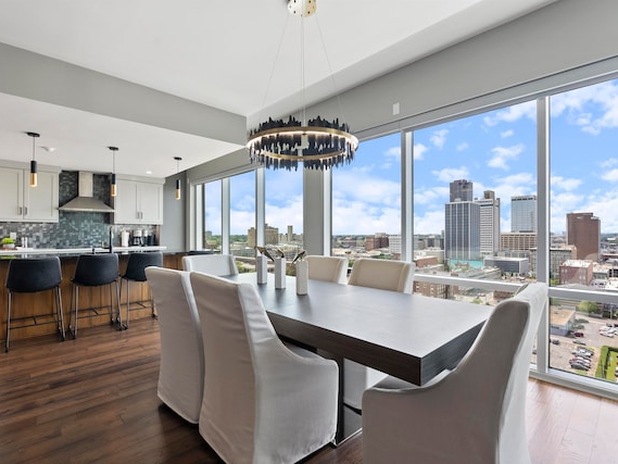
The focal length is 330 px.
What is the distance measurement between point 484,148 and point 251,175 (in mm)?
3884

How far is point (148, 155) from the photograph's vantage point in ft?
16.5

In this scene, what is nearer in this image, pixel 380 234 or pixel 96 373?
pixel 96 373

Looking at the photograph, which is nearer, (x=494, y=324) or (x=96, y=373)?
(x=494, y=324)

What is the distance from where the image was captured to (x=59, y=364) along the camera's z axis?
9.35 feet

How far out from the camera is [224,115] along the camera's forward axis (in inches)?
174

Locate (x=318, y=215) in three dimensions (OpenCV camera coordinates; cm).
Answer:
(13, -22, 447)

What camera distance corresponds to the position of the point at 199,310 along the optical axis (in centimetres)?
166

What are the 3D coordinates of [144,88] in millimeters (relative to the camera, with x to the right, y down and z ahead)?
(-1873, -1633, 3708)

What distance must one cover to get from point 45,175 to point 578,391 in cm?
760

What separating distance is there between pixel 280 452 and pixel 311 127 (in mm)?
1808

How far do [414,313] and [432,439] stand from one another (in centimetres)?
61

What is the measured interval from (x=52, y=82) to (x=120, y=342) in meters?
2.66

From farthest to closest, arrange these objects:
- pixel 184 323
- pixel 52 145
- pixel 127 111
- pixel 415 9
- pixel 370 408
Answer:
1. pixel 52 145
2. pixel 127 111
3. pixel 415 9
4. pixel 184 323
5. pixel 370 408

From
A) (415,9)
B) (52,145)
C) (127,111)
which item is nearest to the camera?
(415,9)

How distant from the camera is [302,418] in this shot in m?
1.64

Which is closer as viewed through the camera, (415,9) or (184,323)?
(184,323)

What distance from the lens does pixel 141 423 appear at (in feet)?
6.56

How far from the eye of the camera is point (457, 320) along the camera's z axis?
1.59 metres

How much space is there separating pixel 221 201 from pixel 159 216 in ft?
4.95

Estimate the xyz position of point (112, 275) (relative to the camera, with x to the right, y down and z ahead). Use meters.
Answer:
(-2.32, 0.51, 3.83)

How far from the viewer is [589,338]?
258 cm

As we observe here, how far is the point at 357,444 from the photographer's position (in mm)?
1849
